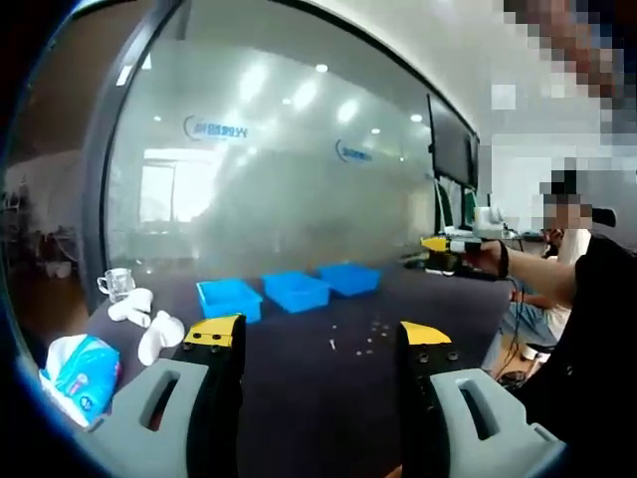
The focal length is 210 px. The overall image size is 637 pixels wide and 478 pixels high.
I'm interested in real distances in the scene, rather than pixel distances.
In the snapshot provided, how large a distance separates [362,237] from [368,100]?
0.772m

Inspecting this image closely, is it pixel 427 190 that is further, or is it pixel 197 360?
pixel 427 190

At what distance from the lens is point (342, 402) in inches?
7.27

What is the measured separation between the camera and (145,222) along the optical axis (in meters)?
0.499

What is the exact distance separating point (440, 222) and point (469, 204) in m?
0.727

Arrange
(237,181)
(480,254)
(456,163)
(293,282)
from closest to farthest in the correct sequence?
(480,254)
(293,282)
(237,181)
(456,163)

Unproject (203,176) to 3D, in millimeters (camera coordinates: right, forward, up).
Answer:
(-401, 603, 181)

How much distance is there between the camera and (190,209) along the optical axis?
58.8cm

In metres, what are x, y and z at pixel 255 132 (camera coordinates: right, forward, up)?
(-0.254, 0.689, 0.363)

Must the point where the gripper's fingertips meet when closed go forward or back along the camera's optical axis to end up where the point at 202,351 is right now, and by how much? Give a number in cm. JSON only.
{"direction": "back", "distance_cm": 5.6}

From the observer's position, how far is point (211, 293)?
0.453 meters

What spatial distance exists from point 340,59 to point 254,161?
0.800 metres

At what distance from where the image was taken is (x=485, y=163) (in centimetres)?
225.0

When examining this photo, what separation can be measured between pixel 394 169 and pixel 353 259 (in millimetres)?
578

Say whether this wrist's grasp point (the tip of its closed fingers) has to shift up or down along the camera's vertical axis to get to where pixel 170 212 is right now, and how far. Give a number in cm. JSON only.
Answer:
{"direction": "up", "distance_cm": 11.1}

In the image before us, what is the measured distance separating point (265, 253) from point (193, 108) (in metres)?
0.606

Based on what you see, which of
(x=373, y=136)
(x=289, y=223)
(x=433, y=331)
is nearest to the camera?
(x=433, y=331)

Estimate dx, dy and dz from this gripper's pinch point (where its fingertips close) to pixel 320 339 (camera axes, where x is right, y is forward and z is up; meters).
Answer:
(-0.003, 0.213, -0.138)

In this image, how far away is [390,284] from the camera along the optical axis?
0.646 m

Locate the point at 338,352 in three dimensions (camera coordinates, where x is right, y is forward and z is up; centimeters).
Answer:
(2.3, 29.7, -19.2)

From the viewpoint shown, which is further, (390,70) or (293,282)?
(390,70)

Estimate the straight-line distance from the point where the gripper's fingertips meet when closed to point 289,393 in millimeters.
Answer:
169

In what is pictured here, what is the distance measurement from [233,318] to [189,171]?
0.664 meters

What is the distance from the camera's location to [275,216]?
0.765 m

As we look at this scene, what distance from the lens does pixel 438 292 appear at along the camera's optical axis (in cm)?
54.3

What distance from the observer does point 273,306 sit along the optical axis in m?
0.476

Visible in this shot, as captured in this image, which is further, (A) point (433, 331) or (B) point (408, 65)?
(B) point (408, 65)
